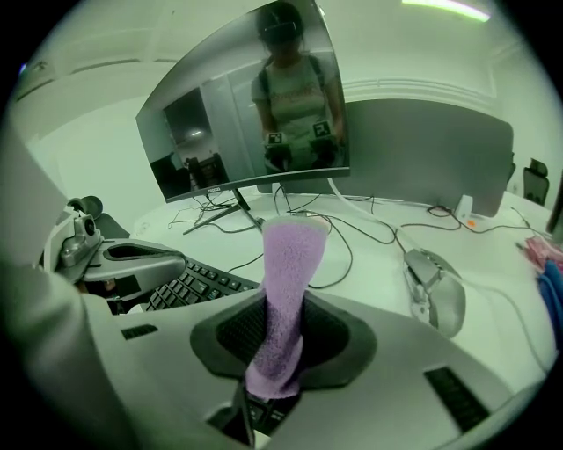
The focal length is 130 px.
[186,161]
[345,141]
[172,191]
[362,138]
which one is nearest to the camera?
[345,141]

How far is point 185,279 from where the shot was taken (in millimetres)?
165

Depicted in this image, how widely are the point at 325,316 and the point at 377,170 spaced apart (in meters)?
0.34

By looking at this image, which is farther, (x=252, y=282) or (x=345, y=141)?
(x=345, y=141)

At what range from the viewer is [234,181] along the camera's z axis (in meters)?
0.28

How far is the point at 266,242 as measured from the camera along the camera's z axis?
105mm

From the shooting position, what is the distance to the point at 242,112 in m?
0.19

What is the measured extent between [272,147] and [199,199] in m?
0.80

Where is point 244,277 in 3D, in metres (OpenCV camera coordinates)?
(-0.063, 0.082, 0.191)

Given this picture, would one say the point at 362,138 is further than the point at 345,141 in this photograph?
Yes

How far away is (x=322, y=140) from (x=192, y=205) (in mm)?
816

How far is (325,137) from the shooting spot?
0.612ft

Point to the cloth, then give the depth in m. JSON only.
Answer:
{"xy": [286, 291], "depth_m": 0.087}

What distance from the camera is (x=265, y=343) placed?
81mm

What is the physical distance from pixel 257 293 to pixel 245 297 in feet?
0.04

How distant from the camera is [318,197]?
1.309ft

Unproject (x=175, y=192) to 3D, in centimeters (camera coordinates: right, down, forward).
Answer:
(-37.0, -11.0, 36.8)

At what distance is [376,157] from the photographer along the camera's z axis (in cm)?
25.4
